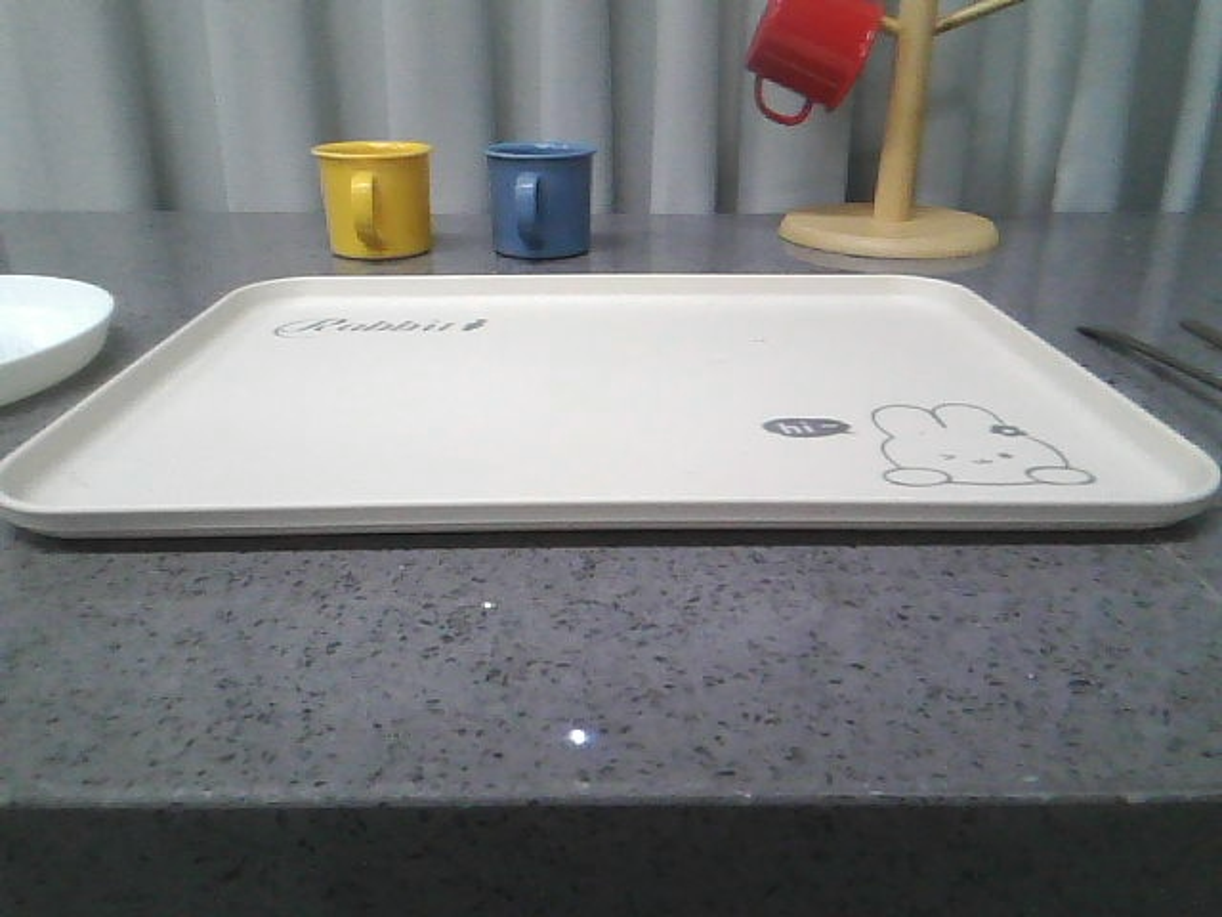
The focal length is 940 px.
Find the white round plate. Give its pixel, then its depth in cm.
(52, 327), 47.2 cm
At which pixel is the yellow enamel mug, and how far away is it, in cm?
(379, 193), 59.1 cm
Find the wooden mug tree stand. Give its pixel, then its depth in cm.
(896, 226), 66.6 cm
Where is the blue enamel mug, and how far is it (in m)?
(543, 195), 0.597 m
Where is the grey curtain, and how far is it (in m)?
(109, 107), 0.749 m
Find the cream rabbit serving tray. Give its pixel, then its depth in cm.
(1041, 430), 34.7 cm
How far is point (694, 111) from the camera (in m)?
0.74
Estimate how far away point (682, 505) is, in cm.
26.7
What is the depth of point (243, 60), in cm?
72.7
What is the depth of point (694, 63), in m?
0.73
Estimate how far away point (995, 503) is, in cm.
26.9
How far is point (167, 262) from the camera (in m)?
0.81
